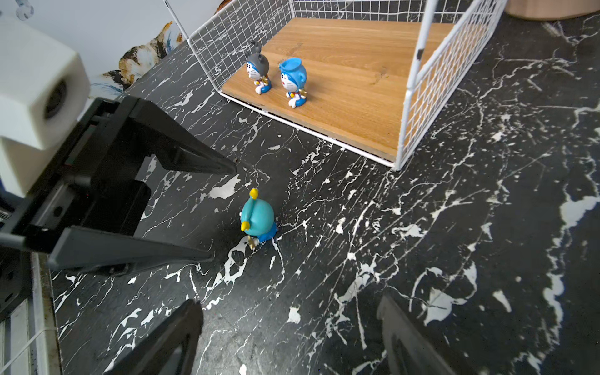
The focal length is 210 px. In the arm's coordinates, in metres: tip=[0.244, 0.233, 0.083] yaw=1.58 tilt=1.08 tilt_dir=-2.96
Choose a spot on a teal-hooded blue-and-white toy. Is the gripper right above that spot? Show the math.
Teal-hooded blue-and-white toy: at (259, 225)
Where the gripper would land: (321, 321)
Gap right in the picture ≈ -0.036 m
Gap up in the picture ≈ 0.057 m
Picture right, in the arm's axes = (cos(yaw), sin(yaw)) = (cos(1.58), sin(1.58)) = (-0.009, 1.000)
Picture up, in the arm's axes = (-sin(yaw), cos(yaw)) = (-1.000, -0.009)
Move = gap right × picture right + gap up × picture up = -0.036 × (-0.009, 1.000) + 0.057 × (-1.000, -0.009) = (-0.057, -0.037) m
Goal = tip + move = (0.244, 0.233) + (-0.057, -0.037) = (0.187, 0.196) m
Length of the move = √((-0.057)² + (-0.037)²) = 0.068 m
Lined up (within 0.02 m)? 0.068 ≥ 0.02, so no
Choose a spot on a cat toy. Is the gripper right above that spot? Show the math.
Cat toy: at (257, 64)
Where the gripper would land: (321, 321)
Gap right in the picture ≈ -0.052 m
Gap up in the picture ≈ 0.254 m
Picture right, in the arm's axes = (cos(yaw), sin(yaw)) = (cos(1.58), sin(1.58)) = (-0.009, 1.000)
Picture up, in the arm's axes = (-sin(yaw), cos(yaw)) = (-1.000, -0.009)
Move = gap right × picture right + gap up × picture up = -0.052 × (-0.009, 1.000) + 0.254 × (-1.000, -0.009) = (-0.254, -0.054) m
Goal = tip + move = (0.244, 0.233) + (-0.254, -0.054) = (-0.010, 0.179) m
Length of the move = √((-0.254)² + (-0.054)²) = 0.260 m
Lined up (within 0.02 m)? 0.260 ≥ 0.02, so no
